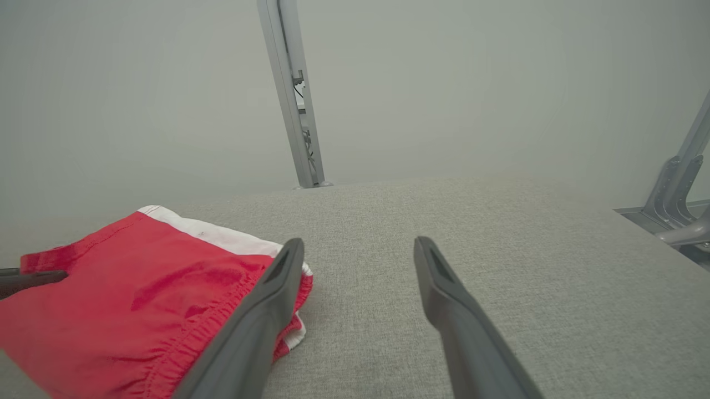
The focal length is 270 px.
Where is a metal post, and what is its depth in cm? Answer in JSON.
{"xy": [279, 25], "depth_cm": 54.2}
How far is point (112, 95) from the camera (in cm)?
58.1
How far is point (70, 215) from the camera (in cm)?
71.6
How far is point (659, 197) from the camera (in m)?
0.710
